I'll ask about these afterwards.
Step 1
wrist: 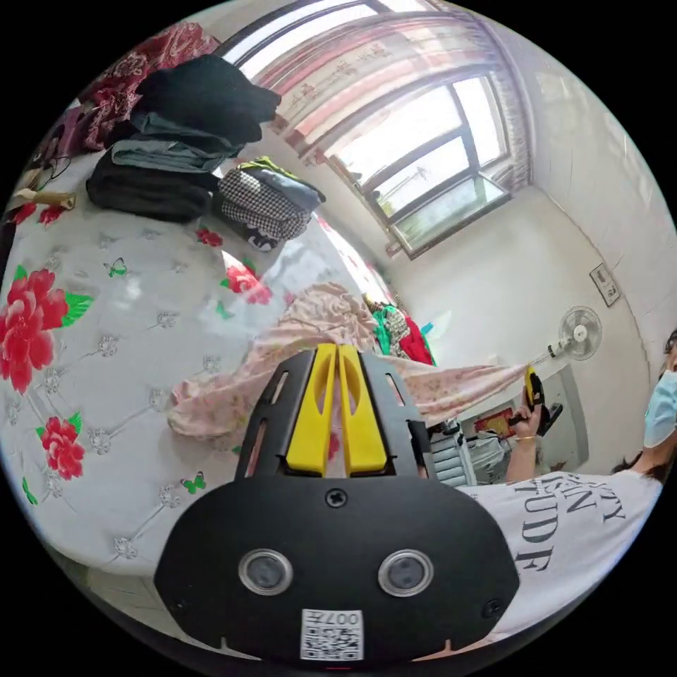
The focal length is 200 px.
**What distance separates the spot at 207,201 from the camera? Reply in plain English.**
Approximately 14.3in.

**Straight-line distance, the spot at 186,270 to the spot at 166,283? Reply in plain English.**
~2.5in

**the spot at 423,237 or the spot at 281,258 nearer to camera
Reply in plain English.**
the spot at 281,258

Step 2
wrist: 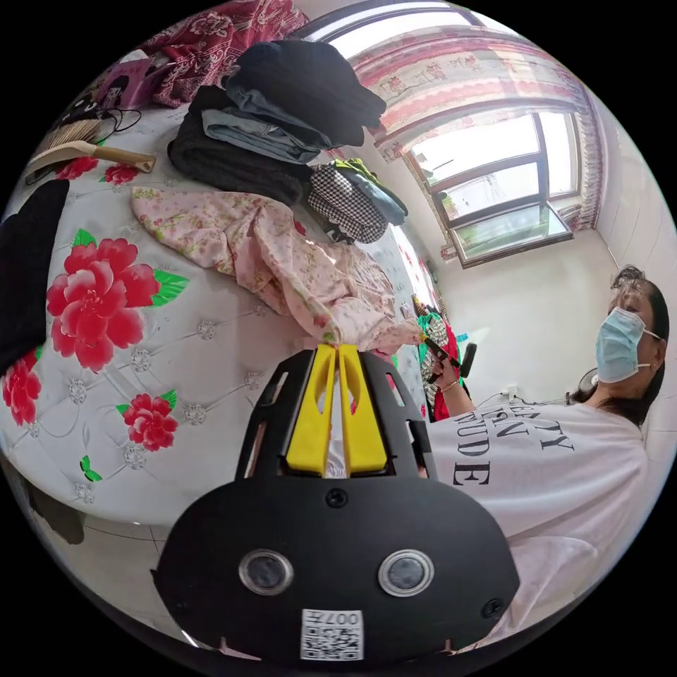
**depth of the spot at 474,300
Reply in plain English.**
76.7in, roughly.

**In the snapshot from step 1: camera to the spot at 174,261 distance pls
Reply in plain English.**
Its depth is about 12.3in.

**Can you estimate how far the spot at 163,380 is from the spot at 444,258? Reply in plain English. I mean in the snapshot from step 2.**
Estimated: 103.1in.

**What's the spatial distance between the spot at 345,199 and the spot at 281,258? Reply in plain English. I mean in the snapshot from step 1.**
That's roughly 53.4in.

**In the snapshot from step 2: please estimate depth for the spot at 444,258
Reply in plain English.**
The spot at 444,258 sits about 81.4in away.

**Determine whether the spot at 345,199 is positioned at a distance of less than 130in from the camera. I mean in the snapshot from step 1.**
Yes

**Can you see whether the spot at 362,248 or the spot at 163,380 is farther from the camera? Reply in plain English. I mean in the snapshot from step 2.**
It would be the spot at 362,248.

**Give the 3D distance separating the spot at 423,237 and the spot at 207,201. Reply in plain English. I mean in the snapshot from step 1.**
Looks like 90.4in.

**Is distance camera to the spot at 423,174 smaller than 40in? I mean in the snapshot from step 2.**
No

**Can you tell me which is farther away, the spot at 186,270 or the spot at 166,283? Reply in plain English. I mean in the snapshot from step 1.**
I think the spot at 186,270.

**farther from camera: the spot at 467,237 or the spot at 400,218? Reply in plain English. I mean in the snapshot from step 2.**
the spot at 467,237

